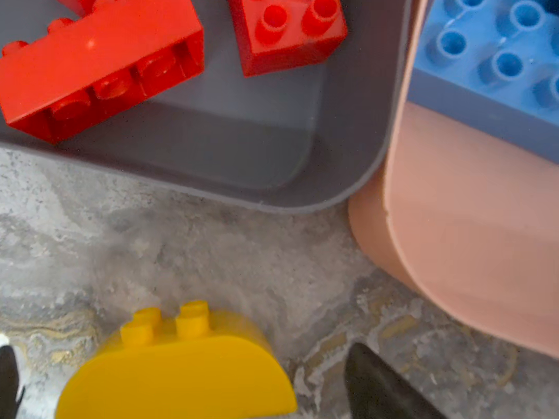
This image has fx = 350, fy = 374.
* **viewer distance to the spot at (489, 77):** 12 centimetres
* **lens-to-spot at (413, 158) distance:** 14 centimetres
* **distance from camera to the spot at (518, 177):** 15 centimetres
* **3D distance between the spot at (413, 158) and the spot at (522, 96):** 3 centimetres
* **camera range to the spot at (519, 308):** 14 centimetres
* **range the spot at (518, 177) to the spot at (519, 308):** 4 centimetres
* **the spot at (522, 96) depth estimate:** 12 centimetres
